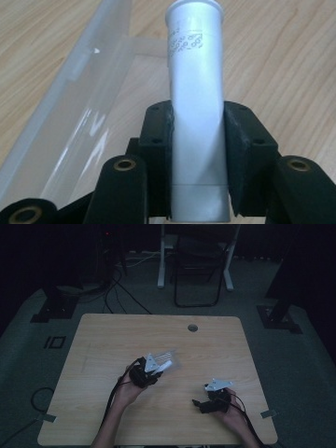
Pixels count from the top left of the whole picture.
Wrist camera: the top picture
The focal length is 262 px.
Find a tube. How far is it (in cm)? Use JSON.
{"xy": [196, 98], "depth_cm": 9.6}
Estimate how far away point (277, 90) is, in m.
0.20
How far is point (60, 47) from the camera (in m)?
0.26
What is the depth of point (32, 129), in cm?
11.1
